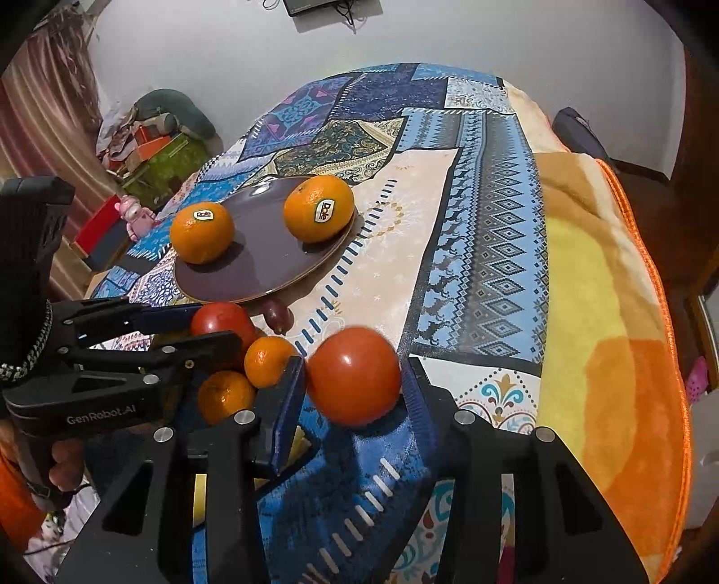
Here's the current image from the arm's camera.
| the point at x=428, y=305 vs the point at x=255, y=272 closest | The point at x=428, y=305. |
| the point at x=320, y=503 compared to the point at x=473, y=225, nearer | The point at x=320, y=503. |
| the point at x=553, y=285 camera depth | 14.7 cm. |
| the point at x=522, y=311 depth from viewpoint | 14.6 cm. |
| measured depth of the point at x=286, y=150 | 43.6 cm. |
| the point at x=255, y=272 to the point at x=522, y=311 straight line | 21.2 cm. |
